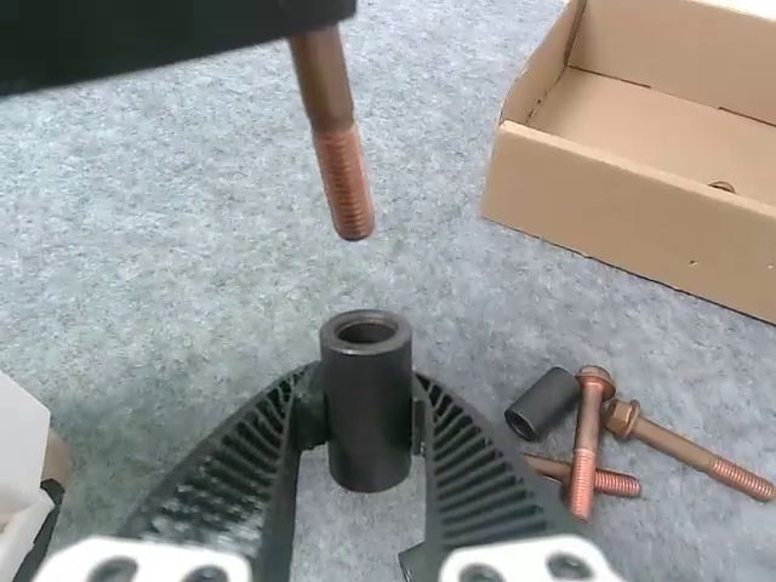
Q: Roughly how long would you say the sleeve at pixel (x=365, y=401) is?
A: Roughly 4.2 cm
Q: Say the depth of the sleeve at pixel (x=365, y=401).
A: Roughly 11.4 cm
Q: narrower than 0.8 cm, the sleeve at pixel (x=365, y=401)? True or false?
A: False
